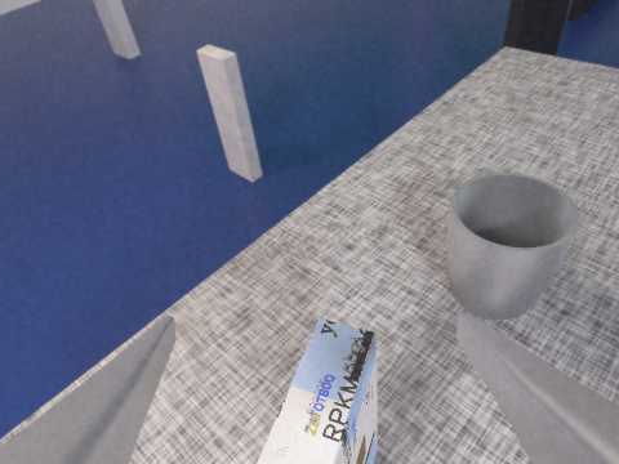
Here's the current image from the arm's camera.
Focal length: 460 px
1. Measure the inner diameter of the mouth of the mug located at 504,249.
78 millimetres
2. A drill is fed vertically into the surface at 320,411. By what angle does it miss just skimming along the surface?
90°
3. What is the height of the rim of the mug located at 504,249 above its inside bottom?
83 millimetres
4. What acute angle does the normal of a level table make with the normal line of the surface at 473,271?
87°
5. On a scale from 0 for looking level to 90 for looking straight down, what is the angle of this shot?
44°
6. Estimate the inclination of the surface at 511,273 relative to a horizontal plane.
88°
